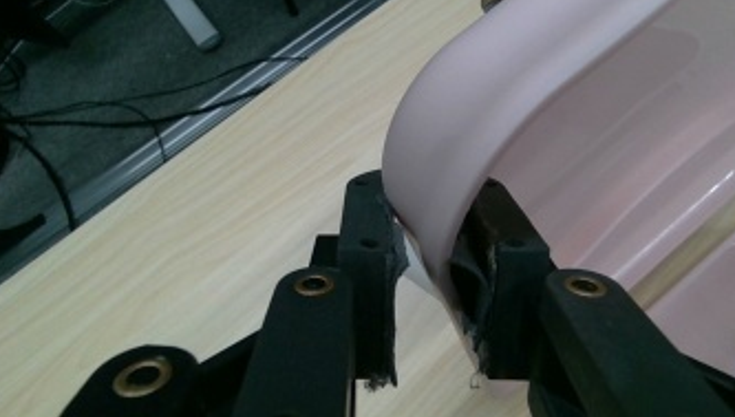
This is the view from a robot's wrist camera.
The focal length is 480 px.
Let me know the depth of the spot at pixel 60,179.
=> around 127.2 cm
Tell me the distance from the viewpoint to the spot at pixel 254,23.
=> around 136.1 cm
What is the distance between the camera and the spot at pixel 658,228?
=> around 17.9 cm
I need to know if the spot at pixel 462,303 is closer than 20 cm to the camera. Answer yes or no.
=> yes
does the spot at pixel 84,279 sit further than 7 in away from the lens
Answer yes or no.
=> yes
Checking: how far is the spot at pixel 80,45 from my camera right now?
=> around 146.7 cm
